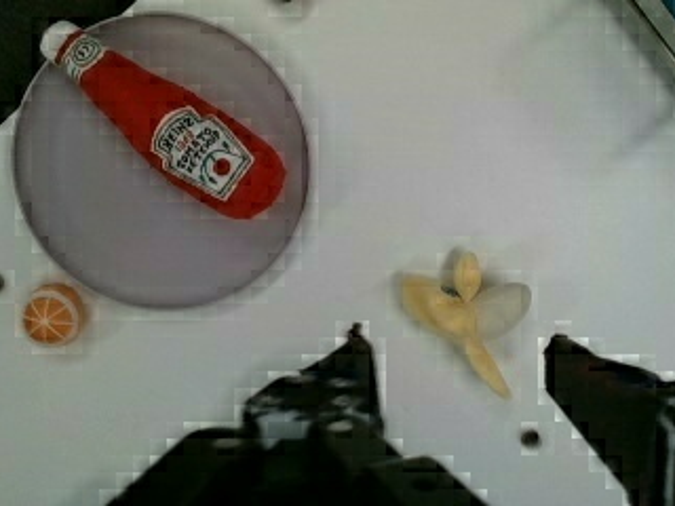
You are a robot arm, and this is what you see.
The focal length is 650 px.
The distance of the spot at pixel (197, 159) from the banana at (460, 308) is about 0.257 metres.
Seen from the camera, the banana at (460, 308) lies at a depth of 0.568 metres.
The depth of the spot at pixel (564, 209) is 0.583 metres.
